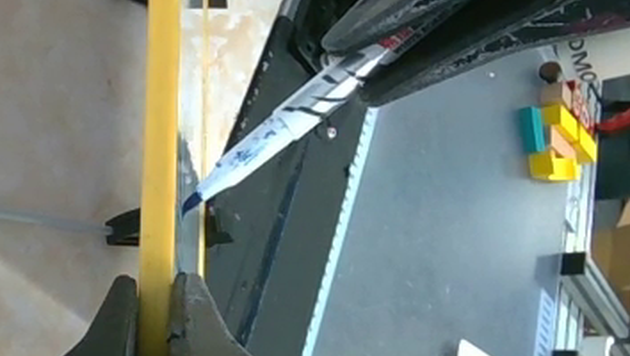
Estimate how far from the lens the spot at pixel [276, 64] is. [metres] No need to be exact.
0.55
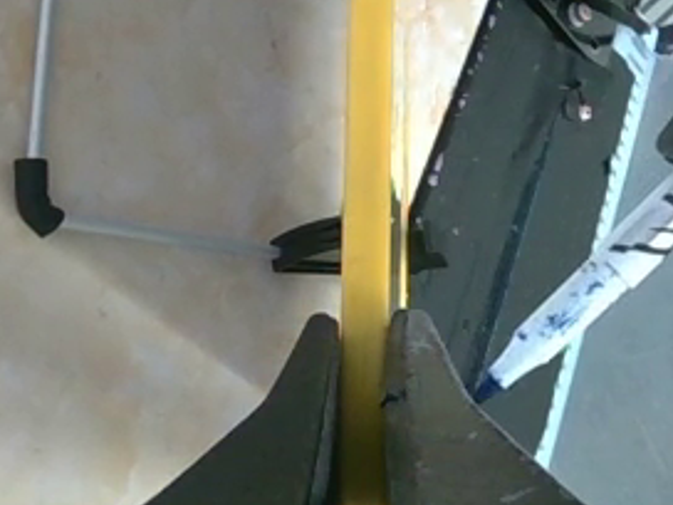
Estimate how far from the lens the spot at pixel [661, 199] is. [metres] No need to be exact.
0.19
